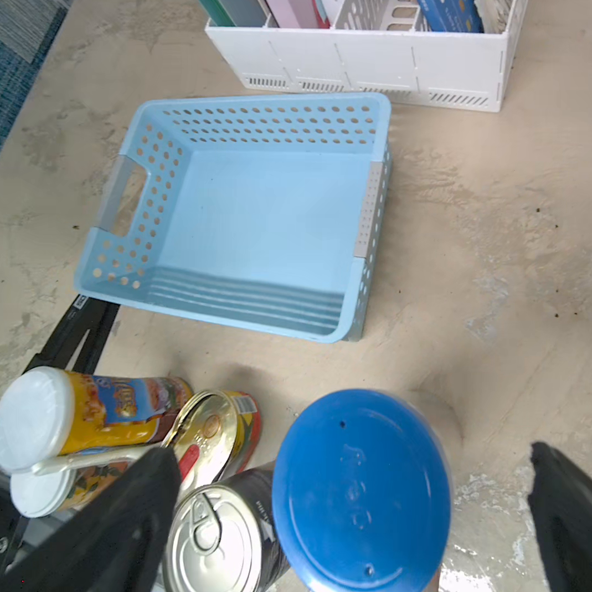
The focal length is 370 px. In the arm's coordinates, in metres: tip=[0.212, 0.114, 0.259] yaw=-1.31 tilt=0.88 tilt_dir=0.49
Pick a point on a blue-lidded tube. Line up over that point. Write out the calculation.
Blue-lidded tube: pixel (361, 489)
Going straight down, the gripper lands at: (387, 457)
Offset right in the picture ≈ -0.010 m
Offset up in the picture ≈ -0.010 m
Picture right, in the arm's axes = (cos(yaw), sin(yaw)) = (cos(-1.31), sin(-1.31)) = (0.258, -0.966)
Picture up, in the arm's axes = (-sin(yaw), cos(yaw)) = (0.966, 0.258)
Move = offset right * picture right + offset up * picture up = -0.010 * (0.258, -0.966) + (-0.010) * (0.966, 0.258) = (-0.012, 0.007) m
Goal = tip + move = (0.212, 0.114) + (-0.012, 0.007) = (0.200, 0.121) m
Length of the move = sqrt((-0.012)^2 + 0.007^2) = 0.014 m
Lined up to begin with (within 0.02 m)? 0.014 < 0.02, so yes
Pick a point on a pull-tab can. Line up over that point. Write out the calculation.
Pull-tab can: pixel (217, 540)
Going straight down, the gripper lands at: (387, 457)
Offset right in the picture ≈ -0.129 m
Offset up in the picture ≈ -0.054 m
Picture right, in the arm's axes = (cos(yaw), sin(yaw)) = (cos(-1.31), sin(-1.31)) = (0.258, -0.966)
Picture up, in the arm's axes = (-sin(yaw), cos(yaw)) = (0.966, 0.258)
Move = offset right * picture right + offset up * picture up = -0.129 * (0.258, -0.966) + (-0.054) * (0.966, 0.258) = (-0.085, 0.111) m
Goal = tip + move = (0.212, 0.114) + (-0.085, 0.111) = (0.127, 0.225) m
Length of the move = sqrt((-0.085)^2 + 0.111^2) = 0.140 m
Lined up to begin with (within 0.02 m)? 0.140 >= 0.02, so no
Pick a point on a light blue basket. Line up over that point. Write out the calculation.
Light blue basket: pixel (264, 219)
Going straight down, the gripper lands at: (387, 457)
Offset right in the picture ≈ -0.173 m
Offset up in the picture ≈ 0.215 m
Picture right, in the arm's axes = (cos(yaw), sin(yaw)) = (cos(-1.31), sin(-1.31)) = (0.258, -0.966)
Picture up, in the arm's axes = (-sin(yaw), cos(yaw)) = (0.966, 0.258)
Move = offset right * picture right + offset up * picture up = -0.173 * (0.258, -0.966) + 0.215 * (0.966, 0.258) = (0.163, 0.223) m
Goal = tip + move = (0.212, 0.114) + (0.163, 0.223) = (0.375, 0.337) m
Length of the move = sqrt(0.163^2 + 0.223^2) = 0.276 m
Lined up to begin with (within 0.02 m)? 0.276 >= 0.02, so no
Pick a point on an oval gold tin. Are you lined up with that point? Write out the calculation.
Oval gold tin: pixel (211, 425)
Going straight down, the gripper lands at: (387, 457)
Offset right in the picture ≈ -0.189 m
Offset up in the picture ≈ 0.008 m
Picture right, in the arm's axes = (cos(yaw), sin(yaw)) = (cos(-1.31), sin(-1.31)) = (0.258, -0.966)
Picture up, in the arm's axes = (-sin(yaw), cos(yaw)) = (0.966, 0.258)
Move = offset right * picture right + offset up * picture up = -0.189 * (0.258, -0.966) + 0.008 * (0.966, 0.258) = (-0.041, 0.185) m
Goal = tip + move = (0.212, 0.114) + (-0.041, 0.185) = (0.171, 0.299) m
Length of the move = sqrt((-0.041)^2 + 0.185^2) = 0.189 m
Lined up (within 0.02 m)? 0.189 >= 0.02, so no
